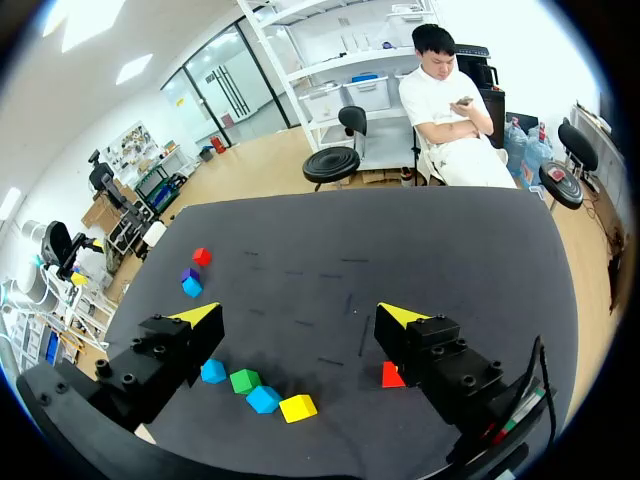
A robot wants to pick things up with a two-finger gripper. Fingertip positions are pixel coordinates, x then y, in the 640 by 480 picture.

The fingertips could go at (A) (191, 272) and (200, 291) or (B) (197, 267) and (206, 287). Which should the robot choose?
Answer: A

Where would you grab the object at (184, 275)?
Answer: [[195, 269], [197, 296]]

